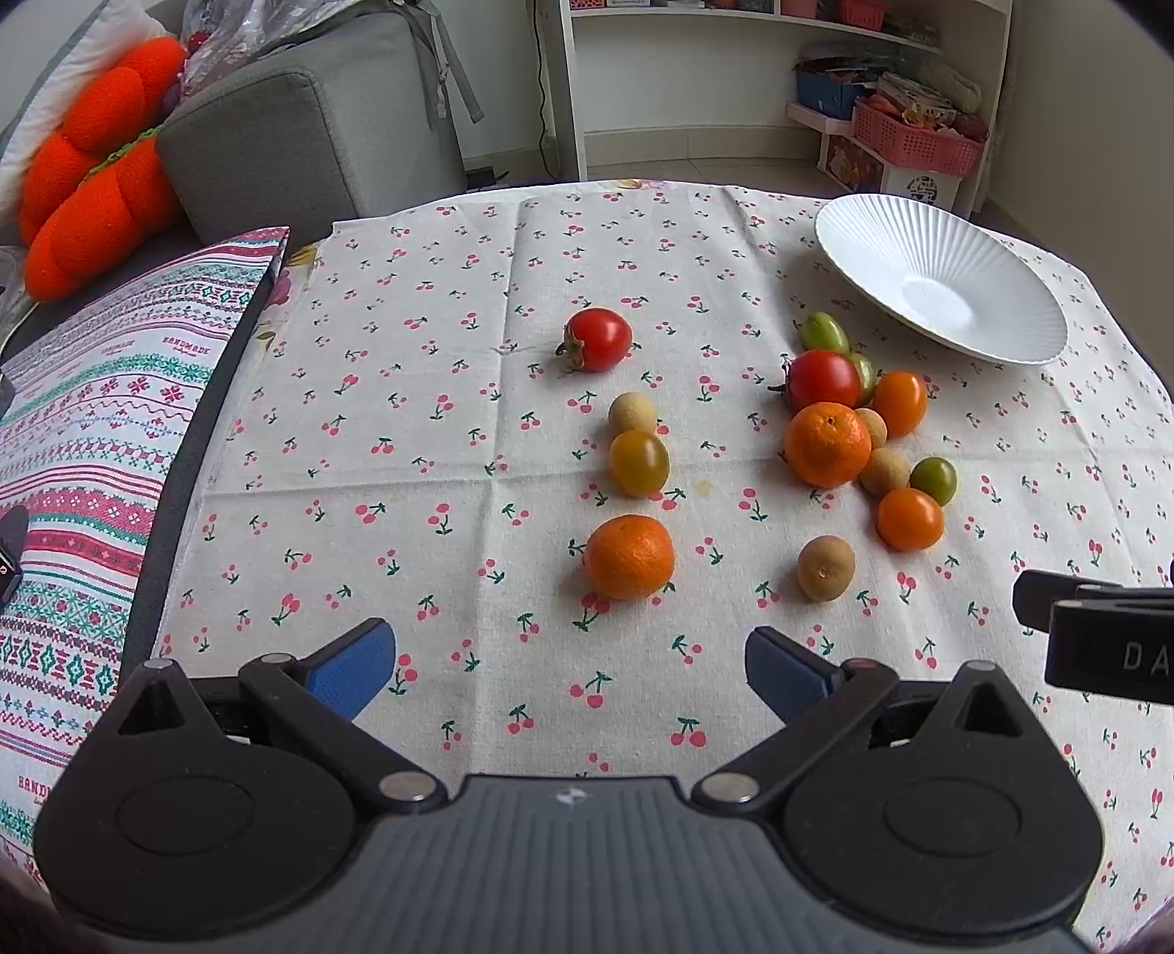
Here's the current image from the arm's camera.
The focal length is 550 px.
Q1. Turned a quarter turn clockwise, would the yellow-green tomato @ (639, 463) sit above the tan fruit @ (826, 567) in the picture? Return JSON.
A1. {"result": "yes"}

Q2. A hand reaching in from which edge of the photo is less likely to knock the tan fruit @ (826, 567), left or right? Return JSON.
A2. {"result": "left"}

